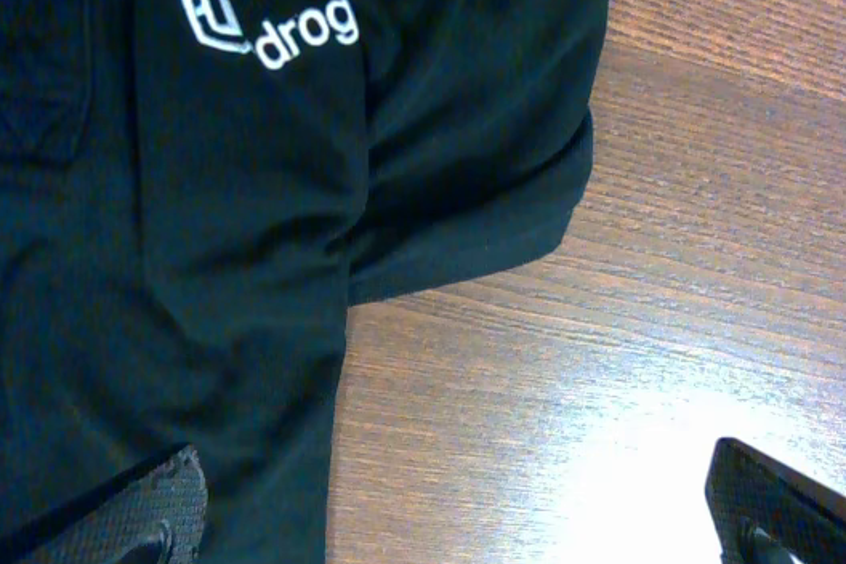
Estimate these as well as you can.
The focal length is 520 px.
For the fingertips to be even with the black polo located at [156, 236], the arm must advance 0.070 meters.
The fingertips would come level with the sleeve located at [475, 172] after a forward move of 0.090 meters.
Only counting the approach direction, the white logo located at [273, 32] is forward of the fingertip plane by 0.087 meters.
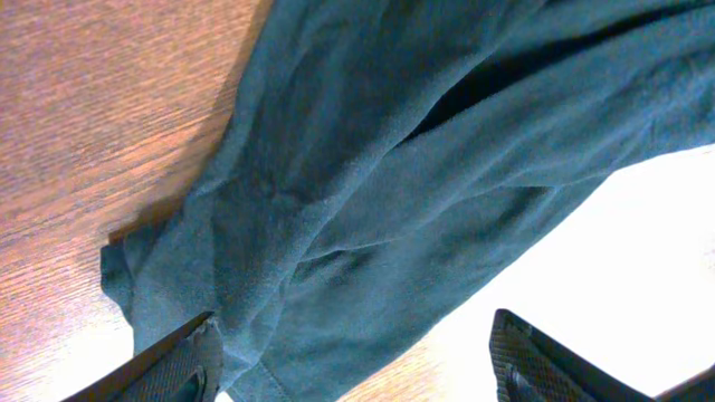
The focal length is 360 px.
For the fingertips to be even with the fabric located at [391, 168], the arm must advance 0.110 meters.
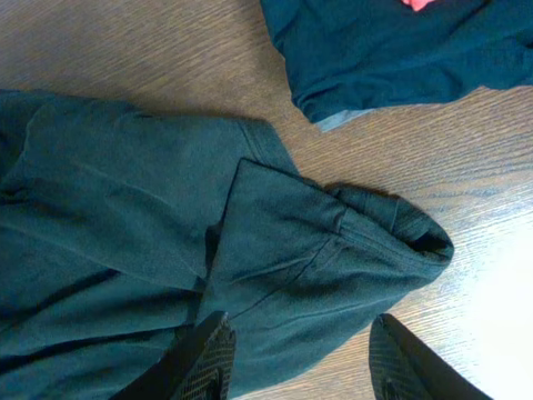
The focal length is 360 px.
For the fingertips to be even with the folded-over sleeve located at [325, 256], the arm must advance 0.162 meters.
